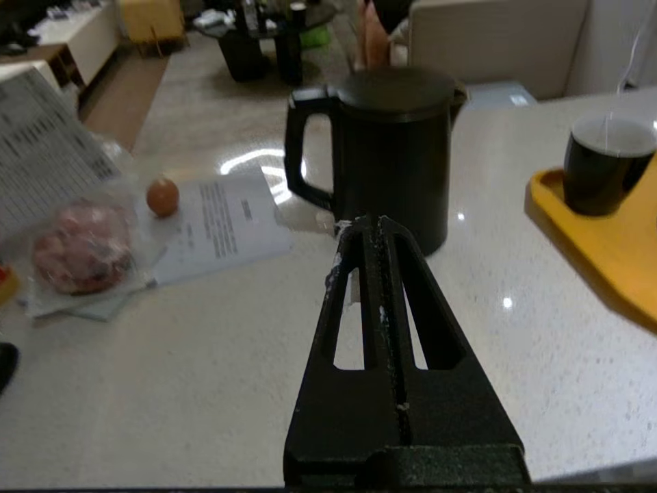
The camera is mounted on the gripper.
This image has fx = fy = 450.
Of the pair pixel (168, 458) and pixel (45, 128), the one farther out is pixel (45, 128).
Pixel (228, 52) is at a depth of 9 feet.
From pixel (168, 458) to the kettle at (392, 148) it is 1 foot.
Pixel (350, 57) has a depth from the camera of 10 feet.
